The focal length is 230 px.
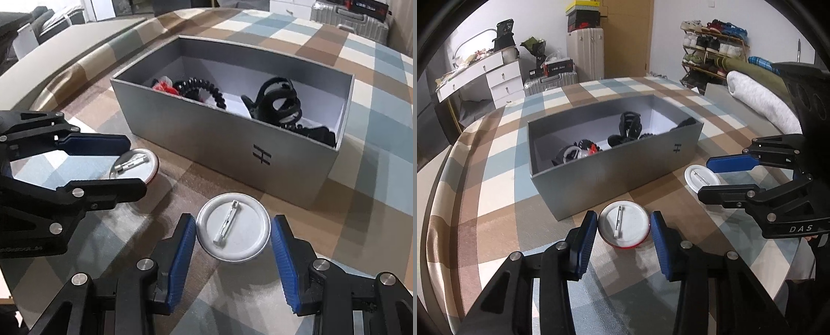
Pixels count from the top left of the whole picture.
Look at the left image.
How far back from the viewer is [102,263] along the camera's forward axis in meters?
0.143

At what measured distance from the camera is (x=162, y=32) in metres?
0.383

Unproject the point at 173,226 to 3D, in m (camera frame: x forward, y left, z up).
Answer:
(0.156, 0.023, -0.041)

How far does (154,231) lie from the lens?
155 millimetres

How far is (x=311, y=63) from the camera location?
158 mm

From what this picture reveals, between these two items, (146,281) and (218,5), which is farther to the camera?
(218,5)

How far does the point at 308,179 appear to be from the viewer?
126 mm

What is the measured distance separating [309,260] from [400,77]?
37.2 centimetres

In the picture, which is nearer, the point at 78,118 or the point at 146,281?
the point at 146,281

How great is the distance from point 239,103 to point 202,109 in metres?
0.104

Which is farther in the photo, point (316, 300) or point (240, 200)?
point (240, 200)

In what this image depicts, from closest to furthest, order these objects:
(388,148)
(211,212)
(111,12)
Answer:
(211,212)
(388,148)
(111,12)

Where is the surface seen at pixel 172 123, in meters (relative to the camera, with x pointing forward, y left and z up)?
(0.165, 0.025, 0.032)

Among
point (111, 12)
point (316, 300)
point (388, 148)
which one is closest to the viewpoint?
point (316, 300)

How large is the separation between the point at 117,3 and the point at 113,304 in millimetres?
3062

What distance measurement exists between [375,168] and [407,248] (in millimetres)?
77

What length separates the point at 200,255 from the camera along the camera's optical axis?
14.1cm

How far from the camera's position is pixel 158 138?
0.195 meters

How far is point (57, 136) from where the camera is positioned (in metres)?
0.149

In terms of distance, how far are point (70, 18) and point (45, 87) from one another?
150.0cm

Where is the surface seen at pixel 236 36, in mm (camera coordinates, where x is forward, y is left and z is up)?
(353, -47, 229)

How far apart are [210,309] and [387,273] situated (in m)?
0.100

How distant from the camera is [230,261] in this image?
4.54 inches
